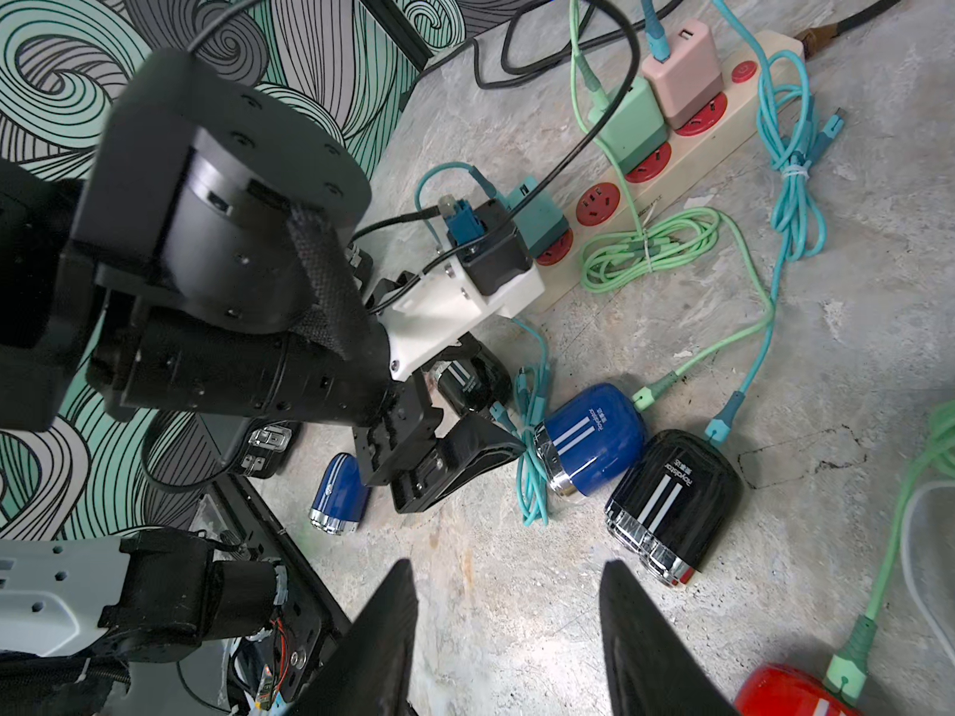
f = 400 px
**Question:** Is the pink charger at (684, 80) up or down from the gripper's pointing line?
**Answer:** up

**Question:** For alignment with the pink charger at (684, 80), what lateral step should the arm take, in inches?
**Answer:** right: 4.7 in

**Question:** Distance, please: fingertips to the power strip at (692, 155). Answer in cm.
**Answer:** 30.1 cm

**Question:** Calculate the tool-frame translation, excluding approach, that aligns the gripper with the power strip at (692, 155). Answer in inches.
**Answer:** right: 5.3 in, then up: 3.1 in

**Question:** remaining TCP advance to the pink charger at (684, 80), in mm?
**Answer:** 254 mm

